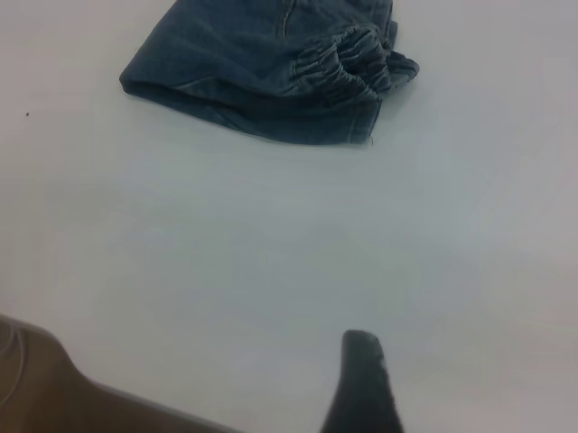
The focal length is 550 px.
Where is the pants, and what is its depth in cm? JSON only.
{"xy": [245, 63], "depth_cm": 51.7}
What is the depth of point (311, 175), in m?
0.512
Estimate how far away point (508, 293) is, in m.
0.449
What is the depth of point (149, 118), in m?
0.551
